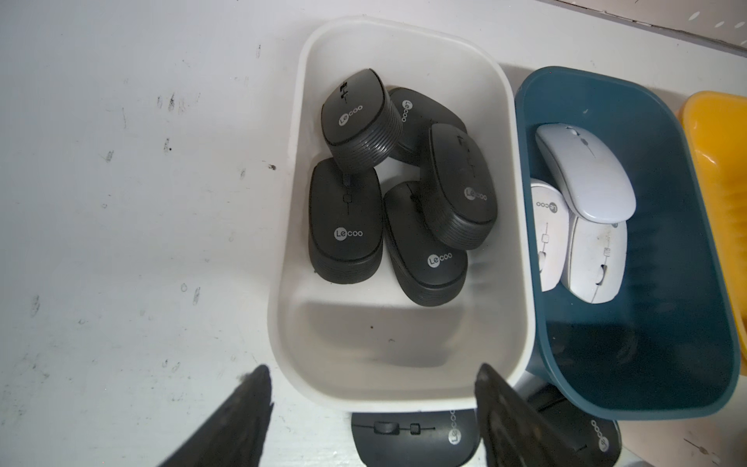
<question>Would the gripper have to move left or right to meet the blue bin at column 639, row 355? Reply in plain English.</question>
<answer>With the gripper as reference, the blue bin sits to the right.</answer>
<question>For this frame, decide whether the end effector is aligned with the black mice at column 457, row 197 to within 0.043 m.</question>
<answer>nope</answer>
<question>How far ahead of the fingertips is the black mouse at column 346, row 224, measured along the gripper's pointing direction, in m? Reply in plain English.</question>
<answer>Projected onto the approach axis, the distance from the fingertips to the black mouse at column 346, row 224 comes to 0.112 m.</answer>
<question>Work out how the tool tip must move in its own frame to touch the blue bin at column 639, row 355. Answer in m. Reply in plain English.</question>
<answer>The fingertips will meet the blue bin at column 639, row 355 after a gripper-frame move of 0.237 m to the right, 0.110 m down and 0.096 m forward.</answer>
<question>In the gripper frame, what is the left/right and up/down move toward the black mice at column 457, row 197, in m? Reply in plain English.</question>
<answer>To line the gripper up with the black mice at column 457, row 197 in its own frame, it should move 0.060 m to the right and 0.024 m up.</answer>
